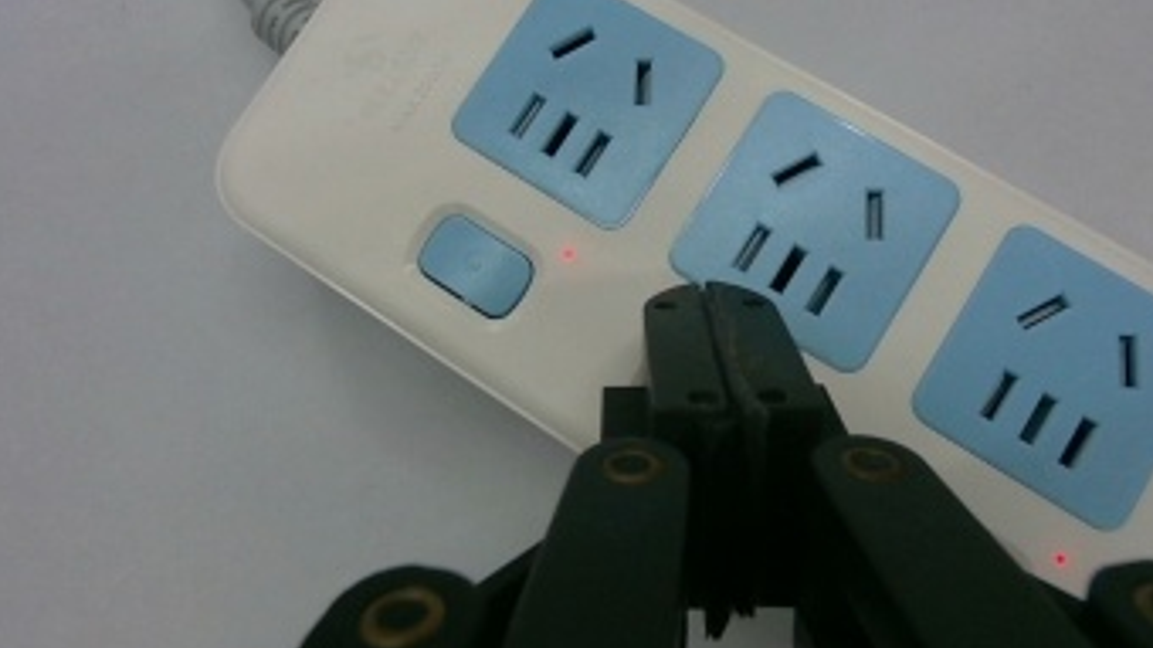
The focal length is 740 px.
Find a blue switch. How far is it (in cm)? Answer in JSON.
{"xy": [483, 269], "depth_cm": 11.7}
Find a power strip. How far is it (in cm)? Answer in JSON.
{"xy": [520, 150], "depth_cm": 11.9}
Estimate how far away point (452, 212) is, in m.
0.12
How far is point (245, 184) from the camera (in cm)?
12.2
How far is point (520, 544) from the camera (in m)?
0.14
